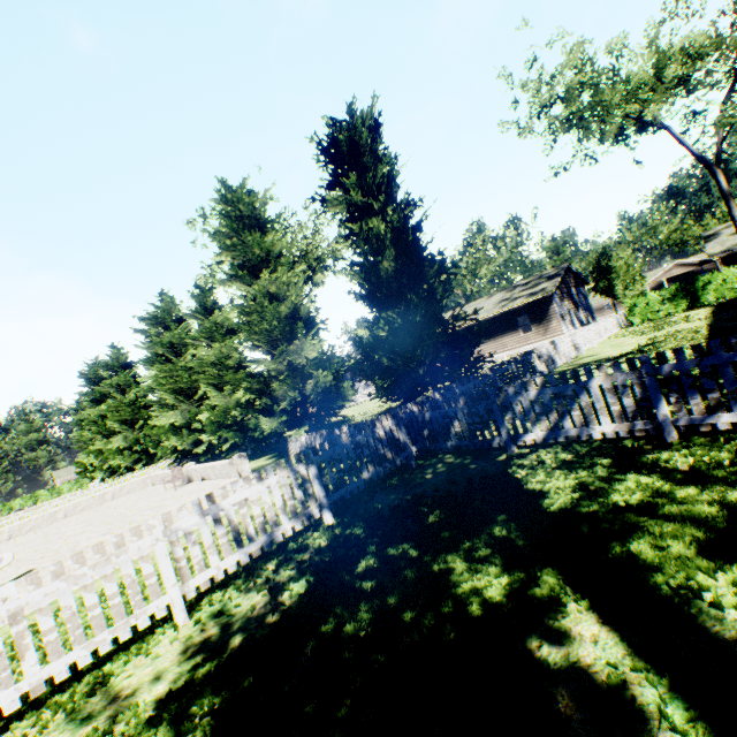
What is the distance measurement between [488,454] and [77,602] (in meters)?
8.44

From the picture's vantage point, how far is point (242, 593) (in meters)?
5.24

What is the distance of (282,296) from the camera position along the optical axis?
57.4ft

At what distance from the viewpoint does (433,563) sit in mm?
4281

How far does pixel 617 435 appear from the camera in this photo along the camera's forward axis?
6.54 meters

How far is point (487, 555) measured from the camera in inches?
161

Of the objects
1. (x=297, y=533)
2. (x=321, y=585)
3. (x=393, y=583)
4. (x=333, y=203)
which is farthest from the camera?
(x=333, y=203)

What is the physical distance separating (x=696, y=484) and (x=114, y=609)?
703 centimetres

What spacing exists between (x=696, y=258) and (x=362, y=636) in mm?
90262

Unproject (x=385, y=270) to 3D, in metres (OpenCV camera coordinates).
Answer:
(0.58, -3.41, 12.78)

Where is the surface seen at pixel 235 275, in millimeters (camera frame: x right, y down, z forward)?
(-6254, -4359, 17328)

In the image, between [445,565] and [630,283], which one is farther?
[630,283]

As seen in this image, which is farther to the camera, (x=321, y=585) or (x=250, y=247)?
(x=250, y=247)

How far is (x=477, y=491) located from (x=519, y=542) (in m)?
1.98

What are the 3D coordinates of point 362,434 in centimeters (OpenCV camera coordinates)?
(-14, 142, 791)

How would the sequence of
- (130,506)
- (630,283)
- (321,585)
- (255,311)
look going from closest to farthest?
1. (321,585)
2. (255,311)
3. (130,506)
4. (630,283)

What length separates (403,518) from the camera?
584 centimetres

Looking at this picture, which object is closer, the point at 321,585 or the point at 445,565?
the point at 445,565

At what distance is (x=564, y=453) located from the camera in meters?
6.45

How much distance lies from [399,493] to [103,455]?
130 feet

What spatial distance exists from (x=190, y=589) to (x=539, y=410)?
21.0 ft

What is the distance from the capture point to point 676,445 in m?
5.39

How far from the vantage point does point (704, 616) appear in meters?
2.59
